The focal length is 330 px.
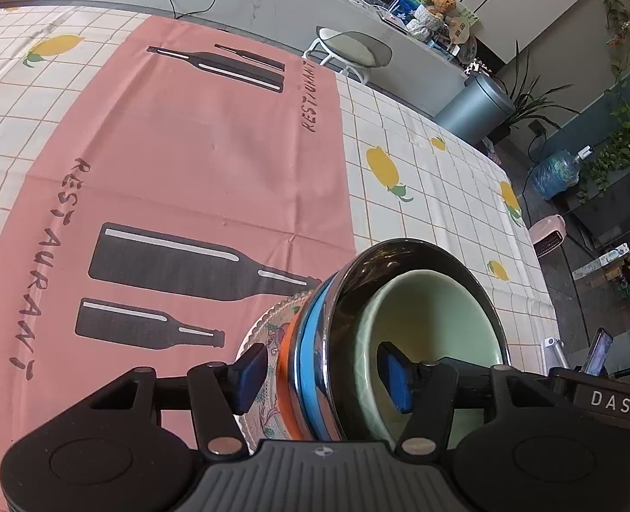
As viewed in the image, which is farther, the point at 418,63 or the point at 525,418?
the point at 418,63

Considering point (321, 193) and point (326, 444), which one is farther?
point (321, 193)

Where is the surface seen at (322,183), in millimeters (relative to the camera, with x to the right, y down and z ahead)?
(8, -72, 324)

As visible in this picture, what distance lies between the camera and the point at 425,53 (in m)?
1.26

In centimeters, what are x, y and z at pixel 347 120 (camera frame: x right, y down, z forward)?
(4.1, -17.5, 40.0)

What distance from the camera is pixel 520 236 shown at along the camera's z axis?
0.52 m

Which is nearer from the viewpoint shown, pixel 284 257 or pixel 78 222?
pixel 78 222

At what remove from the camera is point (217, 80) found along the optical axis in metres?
0.33

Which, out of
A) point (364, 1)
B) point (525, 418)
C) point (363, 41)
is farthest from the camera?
point (364, 1)

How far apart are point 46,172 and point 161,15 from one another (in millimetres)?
1310

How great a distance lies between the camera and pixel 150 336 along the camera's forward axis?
18.7 cm

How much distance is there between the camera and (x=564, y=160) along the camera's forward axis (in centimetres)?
184.0

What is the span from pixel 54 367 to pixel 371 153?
387 millimetres

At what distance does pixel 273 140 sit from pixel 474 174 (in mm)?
387

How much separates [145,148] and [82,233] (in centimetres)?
9.5

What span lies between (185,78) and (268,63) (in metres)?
0.13

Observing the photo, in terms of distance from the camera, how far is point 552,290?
1.50 metres

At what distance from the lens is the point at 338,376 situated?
113 mm

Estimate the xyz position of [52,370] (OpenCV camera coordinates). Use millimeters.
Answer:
(-161, 67, 145)

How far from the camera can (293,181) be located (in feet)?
1.00

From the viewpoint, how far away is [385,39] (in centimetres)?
121.7

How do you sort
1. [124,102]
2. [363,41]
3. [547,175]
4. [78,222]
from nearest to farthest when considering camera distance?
[78,222], [124,102], [363,41], [547,175]

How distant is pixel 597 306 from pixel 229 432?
3.10 m
